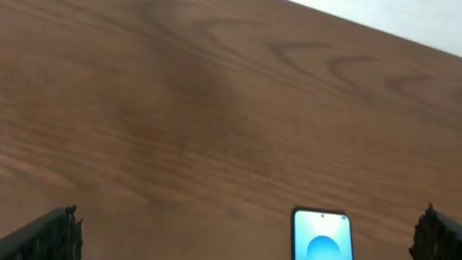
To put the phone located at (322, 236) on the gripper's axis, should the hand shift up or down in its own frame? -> down
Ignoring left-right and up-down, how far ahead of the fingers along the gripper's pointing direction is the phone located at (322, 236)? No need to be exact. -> 26 cm
